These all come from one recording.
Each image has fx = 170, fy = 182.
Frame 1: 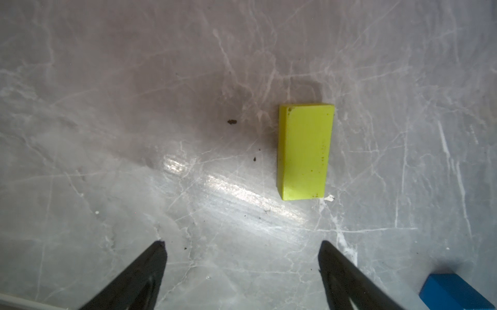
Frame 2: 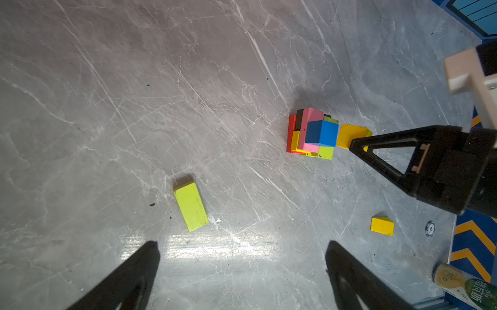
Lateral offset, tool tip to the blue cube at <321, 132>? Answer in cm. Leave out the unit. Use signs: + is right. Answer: 10.8
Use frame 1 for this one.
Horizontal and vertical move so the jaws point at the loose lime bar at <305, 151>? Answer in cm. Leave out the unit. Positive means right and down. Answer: [4.2, -3.8]
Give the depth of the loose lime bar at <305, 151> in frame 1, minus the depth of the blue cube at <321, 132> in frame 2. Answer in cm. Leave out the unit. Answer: -12.0
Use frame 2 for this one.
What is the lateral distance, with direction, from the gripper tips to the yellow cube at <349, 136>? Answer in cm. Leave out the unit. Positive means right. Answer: 14.6
